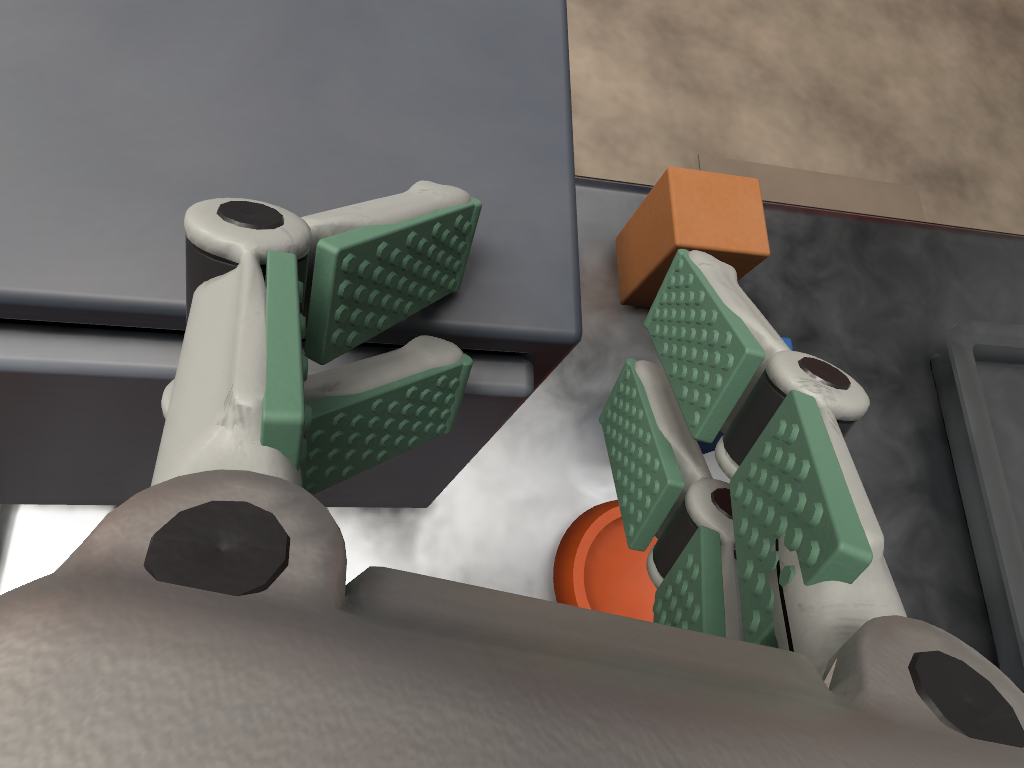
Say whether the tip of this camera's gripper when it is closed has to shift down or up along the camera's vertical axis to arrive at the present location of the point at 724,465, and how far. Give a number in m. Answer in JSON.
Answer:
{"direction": "down", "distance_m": 0.023}

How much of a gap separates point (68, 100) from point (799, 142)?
2.185 metres

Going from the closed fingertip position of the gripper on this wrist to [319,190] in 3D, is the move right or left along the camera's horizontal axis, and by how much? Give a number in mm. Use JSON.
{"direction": "left", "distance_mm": 45}

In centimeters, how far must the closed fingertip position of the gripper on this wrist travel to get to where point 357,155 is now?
5.8

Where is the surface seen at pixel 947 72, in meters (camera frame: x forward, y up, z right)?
(2.184, 1.153, 1.612)

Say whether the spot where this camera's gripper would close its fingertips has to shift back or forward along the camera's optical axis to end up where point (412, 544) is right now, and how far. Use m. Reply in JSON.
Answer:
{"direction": "forward", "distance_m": 0.310}

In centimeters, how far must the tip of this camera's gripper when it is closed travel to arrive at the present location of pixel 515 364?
1.7

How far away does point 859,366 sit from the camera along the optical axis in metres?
0.577

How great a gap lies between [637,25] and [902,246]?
1.621 metres

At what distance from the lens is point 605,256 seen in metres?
0.550

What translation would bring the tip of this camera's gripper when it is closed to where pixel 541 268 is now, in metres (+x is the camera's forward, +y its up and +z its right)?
(0.009, 0.018, 0.004)

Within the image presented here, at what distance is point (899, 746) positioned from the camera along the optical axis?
0.127 feet

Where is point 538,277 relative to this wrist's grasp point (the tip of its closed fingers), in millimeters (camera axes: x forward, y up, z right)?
(8, 15, 4)

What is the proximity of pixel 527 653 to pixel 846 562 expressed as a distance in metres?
0.040

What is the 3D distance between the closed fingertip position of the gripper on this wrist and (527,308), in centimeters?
0.9

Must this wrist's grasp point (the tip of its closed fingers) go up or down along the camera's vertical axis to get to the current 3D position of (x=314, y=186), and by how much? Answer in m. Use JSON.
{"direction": "up", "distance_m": 0.035}

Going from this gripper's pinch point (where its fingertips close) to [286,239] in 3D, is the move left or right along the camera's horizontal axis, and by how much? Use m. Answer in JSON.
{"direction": "left", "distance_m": 0.032}

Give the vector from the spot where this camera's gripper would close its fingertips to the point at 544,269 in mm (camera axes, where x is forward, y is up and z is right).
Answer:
(9, 17, 5)

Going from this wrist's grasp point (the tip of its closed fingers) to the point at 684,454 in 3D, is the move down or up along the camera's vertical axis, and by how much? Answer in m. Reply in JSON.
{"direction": "down", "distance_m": 0.023}

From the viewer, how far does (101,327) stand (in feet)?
1.388
